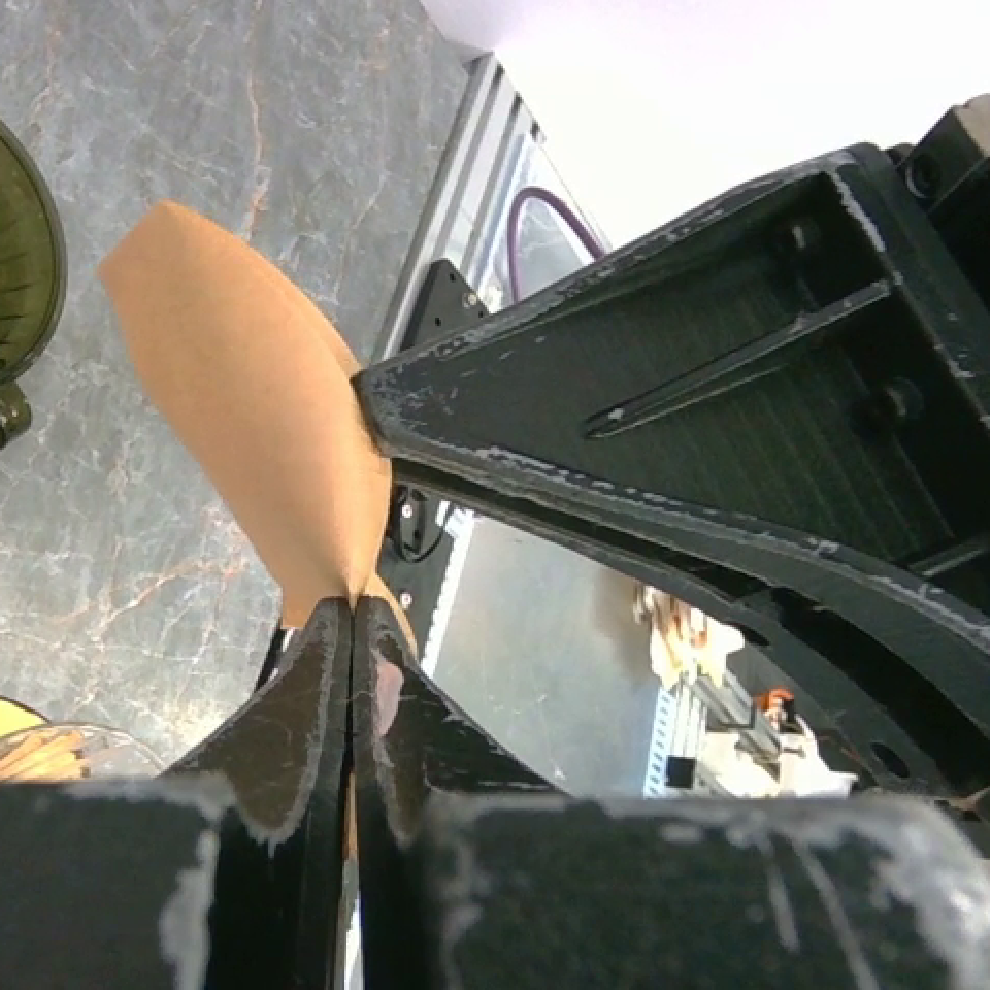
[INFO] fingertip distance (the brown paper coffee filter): 45 mm
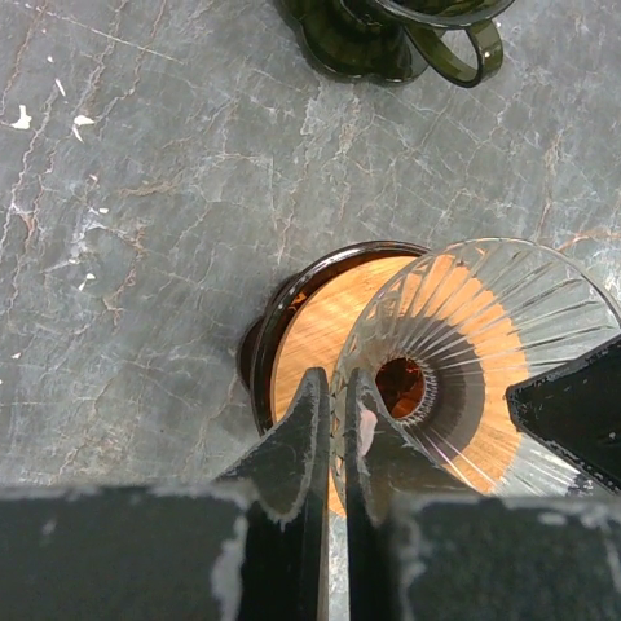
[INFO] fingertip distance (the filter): 84 mm
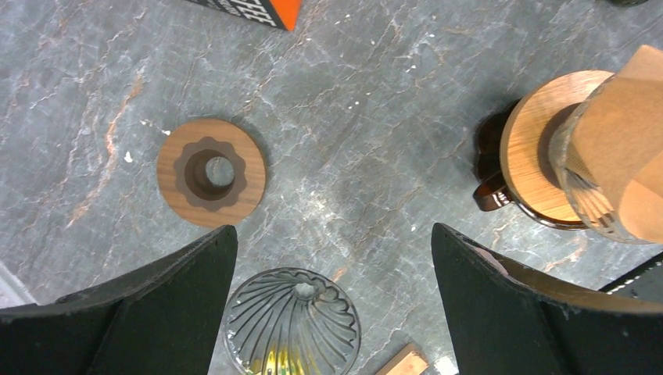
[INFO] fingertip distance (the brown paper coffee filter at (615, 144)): 137 mm
